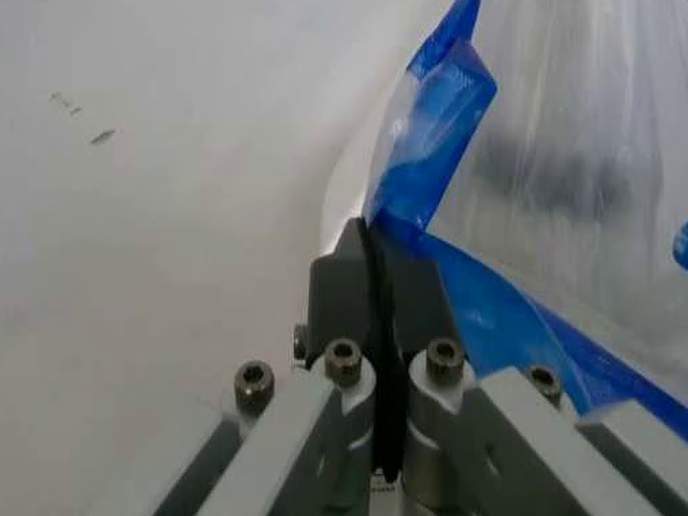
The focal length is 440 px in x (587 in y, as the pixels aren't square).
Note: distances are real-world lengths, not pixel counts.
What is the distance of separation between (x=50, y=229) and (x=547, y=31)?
0.985 ft

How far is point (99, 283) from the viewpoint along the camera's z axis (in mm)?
250

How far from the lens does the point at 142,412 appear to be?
28.8 centimetres

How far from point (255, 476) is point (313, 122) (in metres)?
0.212

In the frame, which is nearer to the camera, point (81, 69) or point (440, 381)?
point (440, 381)

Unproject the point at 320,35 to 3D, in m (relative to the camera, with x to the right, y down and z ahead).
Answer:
(-0.013, -0.093, 0.243)

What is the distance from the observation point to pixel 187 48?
8.74 inches

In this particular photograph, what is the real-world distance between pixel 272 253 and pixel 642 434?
229mm

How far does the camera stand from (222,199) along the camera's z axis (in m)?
0.257

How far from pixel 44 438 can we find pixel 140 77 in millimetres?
185

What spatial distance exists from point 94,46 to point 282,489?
209mm

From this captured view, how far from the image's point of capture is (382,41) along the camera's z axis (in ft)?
0.842

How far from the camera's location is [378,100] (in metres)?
0.270

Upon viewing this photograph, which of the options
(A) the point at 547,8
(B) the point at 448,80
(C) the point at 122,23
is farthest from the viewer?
(A) the point at 547,8

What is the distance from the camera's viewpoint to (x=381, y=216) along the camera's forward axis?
5.53 inches

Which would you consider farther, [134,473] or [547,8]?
[547,8]

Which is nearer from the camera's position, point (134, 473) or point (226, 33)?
point (134, 473)

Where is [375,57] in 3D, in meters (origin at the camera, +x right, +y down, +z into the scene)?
(0.019, -0.089, 0.259)

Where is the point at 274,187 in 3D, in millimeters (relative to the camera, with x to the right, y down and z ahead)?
(-43, -32, 266)

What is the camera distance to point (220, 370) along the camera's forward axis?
0.969 feet

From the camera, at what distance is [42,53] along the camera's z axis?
20.1 cm

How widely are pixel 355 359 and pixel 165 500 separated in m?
0.040

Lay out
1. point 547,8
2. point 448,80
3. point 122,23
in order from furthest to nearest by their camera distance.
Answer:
point 547,8
point 122,23
point 448,80
